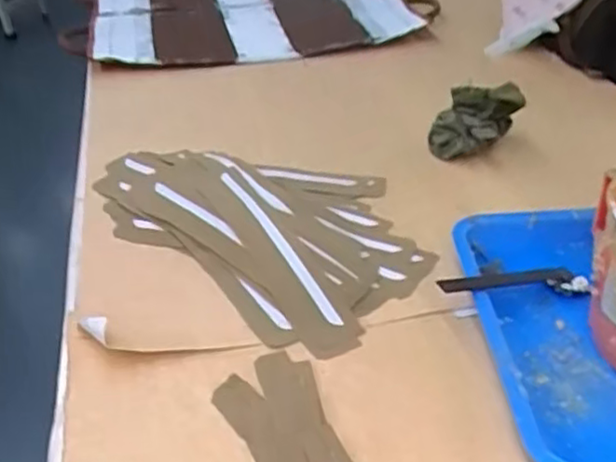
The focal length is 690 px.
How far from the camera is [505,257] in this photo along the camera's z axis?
2.037ft

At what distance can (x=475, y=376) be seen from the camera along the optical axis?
51.4cm

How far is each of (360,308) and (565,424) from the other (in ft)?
0.587

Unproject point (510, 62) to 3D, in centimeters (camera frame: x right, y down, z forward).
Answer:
(27.6, -23.0, 94.6)

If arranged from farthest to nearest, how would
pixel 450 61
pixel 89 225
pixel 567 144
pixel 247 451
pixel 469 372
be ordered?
1. pixel 450 61
2. pixel 567 144
3. pixel 89 225
4. pixel 469 372
5. pixel 247 451

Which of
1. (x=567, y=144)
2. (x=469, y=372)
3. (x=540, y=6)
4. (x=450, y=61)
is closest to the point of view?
(x=469, y=372)

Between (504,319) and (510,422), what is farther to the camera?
(504,319)

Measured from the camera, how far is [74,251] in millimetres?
645

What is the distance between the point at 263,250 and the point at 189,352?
0.370 feet

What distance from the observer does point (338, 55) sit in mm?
996

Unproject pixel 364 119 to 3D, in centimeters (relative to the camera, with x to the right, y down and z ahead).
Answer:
(9.9, -19.5, 120.5)

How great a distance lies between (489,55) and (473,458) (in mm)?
658

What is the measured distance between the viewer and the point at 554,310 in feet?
1.862

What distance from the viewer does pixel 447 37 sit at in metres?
1.091

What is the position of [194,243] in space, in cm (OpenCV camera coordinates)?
(-10.6, 1.2, 63.6)

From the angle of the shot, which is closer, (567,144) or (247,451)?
(247,451)

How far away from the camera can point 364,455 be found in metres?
0.467

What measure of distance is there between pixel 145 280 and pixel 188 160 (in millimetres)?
167

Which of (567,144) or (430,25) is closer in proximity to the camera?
(567,144)

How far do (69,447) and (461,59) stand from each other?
36.02 inches

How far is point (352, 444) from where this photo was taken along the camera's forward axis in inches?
18.65

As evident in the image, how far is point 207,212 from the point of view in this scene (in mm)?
644

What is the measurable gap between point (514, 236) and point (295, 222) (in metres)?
0.196
